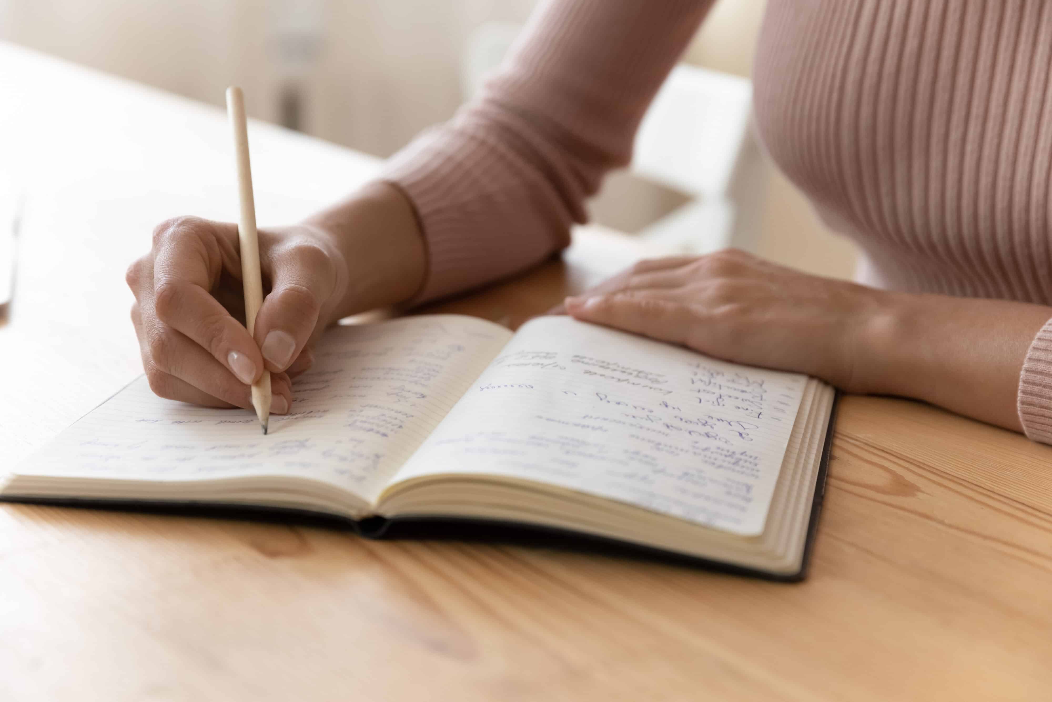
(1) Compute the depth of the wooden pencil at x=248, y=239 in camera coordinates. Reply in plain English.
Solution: The camera is separated from the wooden pencil at x=248, y=239 by 0.606 metres.
